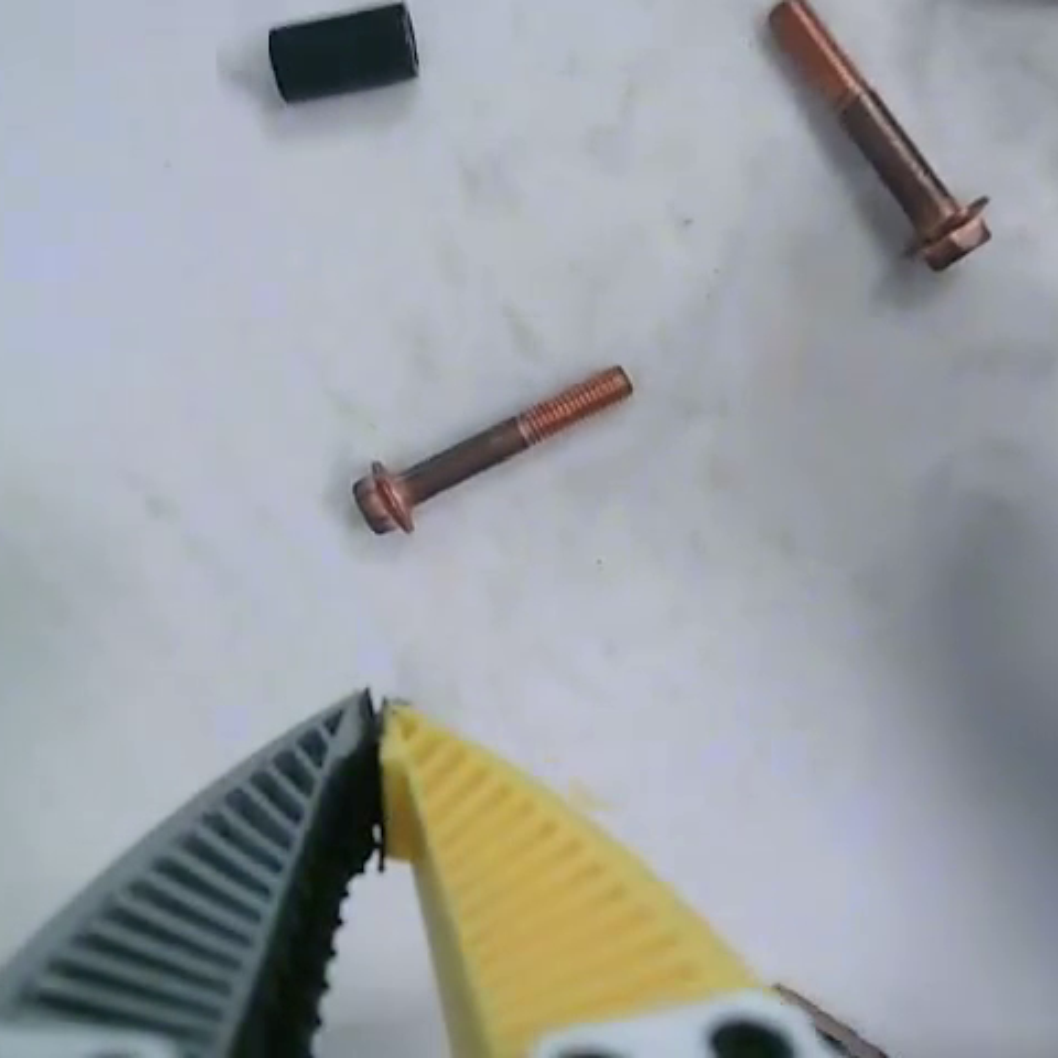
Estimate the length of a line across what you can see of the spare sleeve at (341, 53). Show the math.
Physical size ≈ 3.4 cm
Edges: (271, 68), (416, 39)
Apparent size = √((416 - 271)² + (68 - 39)²) = 148 px
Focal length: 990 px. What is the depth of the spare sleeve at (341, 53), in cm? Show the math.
Distance = focal length · physical size / apparent size = 990 · 3.4 / 148 = 22.7 cm
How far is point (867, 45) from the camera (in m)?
0.23
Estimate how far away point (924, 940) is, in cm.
25.3
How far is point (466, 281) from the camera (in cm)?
24.5
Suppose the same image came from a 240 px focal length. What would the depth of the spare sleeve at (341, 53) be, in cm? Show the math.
Distance = focal length · physical size / apparent size = 240 · 3.4 / 148 = 5.5 cm
